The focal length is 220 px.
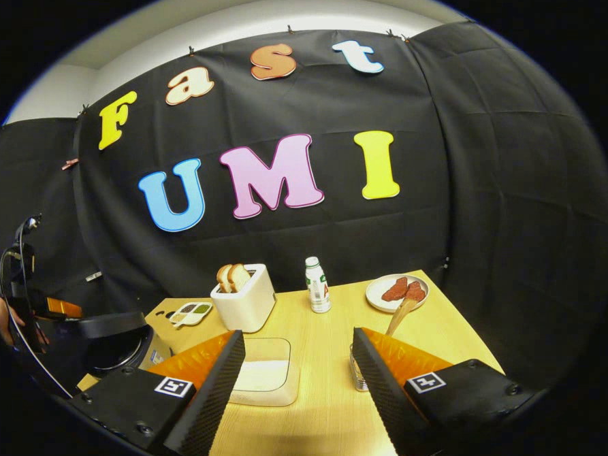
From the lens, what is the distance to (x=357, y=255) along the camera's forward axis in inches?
35.38

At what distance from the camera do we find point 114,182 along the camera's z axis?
0.745 meters

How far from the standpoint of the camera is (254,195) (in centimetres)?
84.3

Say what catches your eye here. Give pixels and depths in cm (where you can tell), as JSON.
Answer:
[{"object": "rice cooker", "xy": [114, 344]}, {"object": "wooden spoon", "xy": [401, 316], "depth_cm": 33.4}, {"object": "small white bottle", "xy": [318, 286], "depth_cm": 61.6}, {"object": "wire chopstick holder", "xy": [357, 373]}]

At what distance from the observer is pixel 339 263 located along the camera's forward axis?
0.903 m

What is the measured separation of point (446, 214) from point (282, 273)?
0.817 metres

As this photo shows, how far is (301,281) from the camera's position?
918 millimetres

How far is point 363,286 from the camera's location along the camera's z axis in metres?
0.752

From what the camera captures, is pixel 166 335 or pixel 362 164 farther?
pixel 362 164

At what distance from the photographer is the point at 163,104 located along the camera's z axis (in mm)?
716

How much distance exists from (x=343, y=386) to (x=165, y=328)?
2.185 ft

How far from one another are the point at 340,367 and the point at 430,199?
0.831 meters

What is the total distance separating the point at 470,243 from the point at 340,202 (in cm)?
65.2

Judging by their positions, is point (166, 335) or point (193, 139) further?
point (193, 139)

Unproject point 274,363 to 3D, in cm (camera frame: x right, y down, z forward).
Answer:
(-7.0, 37.3, 43.6)

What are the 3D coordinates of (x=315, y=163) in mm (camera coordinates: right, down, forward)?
(46, -285, 814)

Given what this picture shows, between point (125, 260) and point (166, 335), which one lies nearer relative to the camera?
point (166, 335)

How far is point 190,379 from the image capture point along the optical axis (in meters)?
0.071
